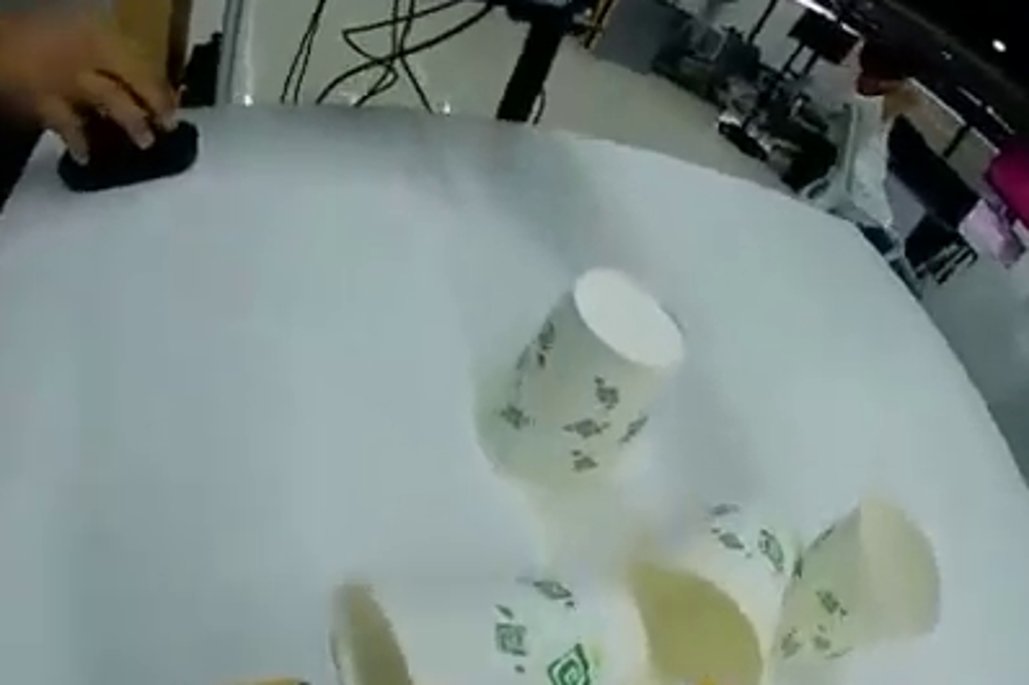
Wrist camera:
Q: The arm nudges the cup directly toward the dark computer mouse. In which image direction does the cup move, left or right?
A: Left.
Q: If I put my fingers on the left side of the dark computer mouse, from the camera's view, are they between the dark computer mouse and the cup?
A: No.
